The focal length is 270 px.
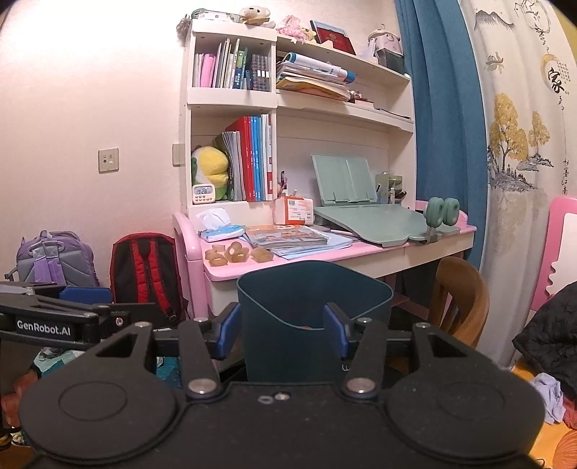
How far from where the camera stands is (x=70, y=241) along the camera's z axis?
640mm

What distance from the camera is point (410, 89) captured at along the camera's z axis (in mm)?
1105

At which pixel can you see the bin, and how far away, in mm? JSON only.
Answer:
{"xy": [313, 299], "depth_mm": 562}

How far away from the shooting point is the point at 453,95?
36.69 inches

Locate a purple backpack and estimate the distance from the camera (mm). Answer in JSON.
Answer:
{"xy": [54, 259], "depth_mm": 601}

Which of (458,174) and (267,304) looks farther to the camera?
(458,174)

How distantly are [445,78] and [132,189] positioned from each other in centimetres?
145.4

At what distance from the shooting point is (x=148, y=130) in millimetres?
840

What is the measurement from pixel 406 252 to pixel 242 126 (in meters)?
0.639

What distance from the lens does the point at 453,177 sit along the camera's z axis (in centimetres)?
104.1

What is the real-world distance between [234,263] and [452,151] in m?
1.104

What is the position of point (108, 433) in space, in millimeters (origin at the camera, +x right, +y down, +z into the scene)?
(-34, 36, 34)

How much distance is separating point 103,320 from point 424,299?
146.5 centimetres

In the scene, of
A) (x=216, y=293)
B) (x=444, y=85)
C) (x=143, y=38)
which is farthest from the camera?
(x=444, y=85)

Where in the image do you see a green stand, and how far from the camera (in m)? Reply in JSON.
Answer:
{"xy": [371, 219], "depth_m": 0.864}

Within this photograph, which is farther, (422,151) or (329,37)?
(422,151)

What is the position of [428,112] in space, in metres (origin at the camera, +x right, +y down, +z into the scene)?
(0.711, -0.656, 1.070)

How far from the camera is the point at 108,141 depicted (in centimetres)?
77.9

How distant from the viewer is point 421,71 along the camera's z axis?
3.386 ft

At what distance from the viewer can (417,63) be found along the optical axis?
3.357 feet
